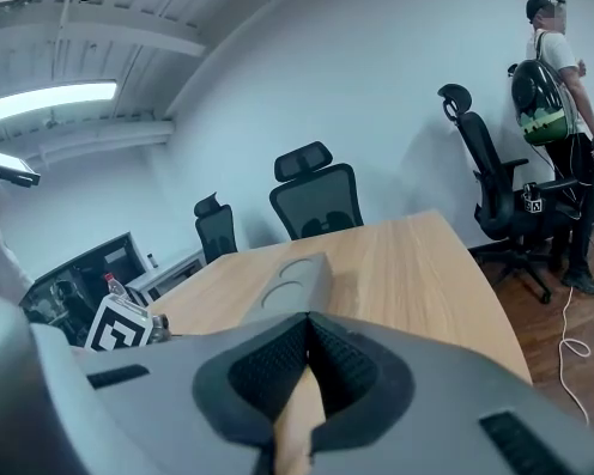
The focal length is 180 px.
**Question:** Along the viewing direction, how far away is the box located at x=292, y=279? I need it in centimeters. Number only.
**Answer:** 35.3

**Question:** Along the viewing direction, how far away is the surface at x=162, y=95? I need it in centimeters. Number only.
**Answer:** 168.9

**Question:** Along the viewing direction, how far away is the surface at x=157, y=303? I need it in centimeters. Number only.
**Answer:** 73.9

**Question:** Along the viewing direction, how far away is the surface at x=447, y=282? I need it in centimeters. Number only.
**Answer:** 24.7

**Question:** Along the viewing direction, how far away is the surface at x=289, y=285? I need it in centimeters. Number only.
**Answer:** 34.0

